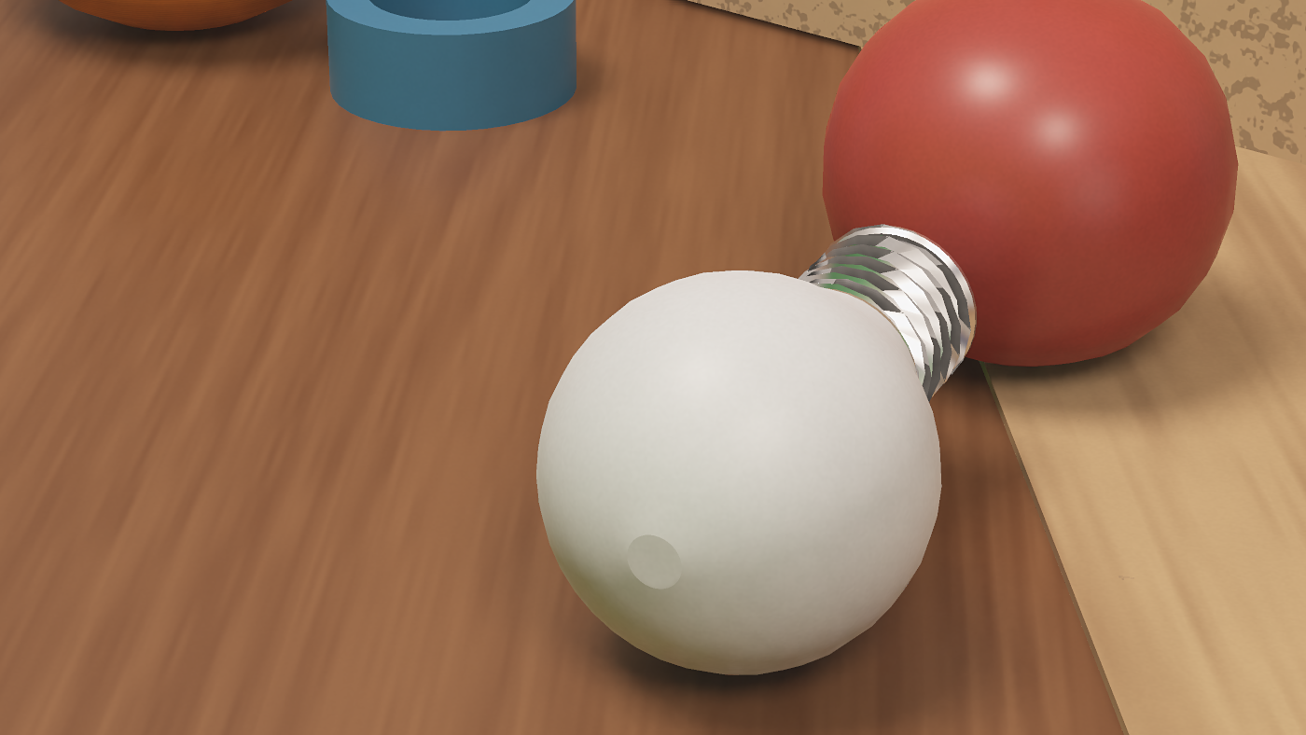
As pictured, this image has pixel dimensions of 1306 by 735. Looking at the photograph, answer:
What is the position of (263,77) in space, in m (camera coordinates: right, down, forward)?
(-0.076, -0.057, 0.599)

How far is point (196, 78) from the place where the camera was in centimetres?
59.8

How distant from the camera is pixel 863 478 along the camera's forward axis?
14.72 inches

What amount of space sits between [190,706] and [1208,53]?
254 mm

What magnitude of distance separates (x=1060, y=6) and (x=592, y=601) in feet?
0.421

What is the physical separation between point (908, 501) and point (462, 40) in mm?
212

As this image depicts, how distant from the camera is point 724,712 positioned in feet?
1.287

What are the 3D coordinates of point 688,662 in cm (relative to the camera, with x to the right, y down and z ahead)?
(0.5, 3.7, 38.7)

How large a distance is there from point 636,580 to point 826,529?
2.4 centimetres

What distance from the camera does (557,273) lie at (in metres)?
0.515

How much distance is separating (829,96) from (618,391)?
22.4 centimetres

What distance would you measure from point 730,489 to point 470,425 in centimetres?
10.2

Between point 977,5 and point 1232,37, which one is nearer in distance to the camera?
point 977,5

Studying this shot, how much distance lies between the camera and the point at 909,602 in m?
0.417

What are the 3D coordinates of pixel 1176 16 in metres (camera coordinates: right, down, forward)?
(0.096, -0.065, 0.562)

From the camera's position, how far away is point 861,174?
18.05 inches

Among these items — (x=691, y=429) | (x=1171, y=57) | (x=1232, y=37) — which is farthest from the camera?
(x=1232, y=37)

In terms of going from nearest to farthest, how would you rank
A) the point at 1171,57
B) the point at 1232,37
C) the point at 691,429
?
the point at 691,429 < the point at 1171,57 < the point at 1232,37

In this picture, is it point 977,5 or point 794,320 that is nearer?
point 794,320

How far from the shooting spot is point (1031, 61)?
0.448 metres

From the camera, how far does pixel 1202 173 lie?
454mm

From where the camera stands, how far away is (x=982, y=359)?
468 millimetres
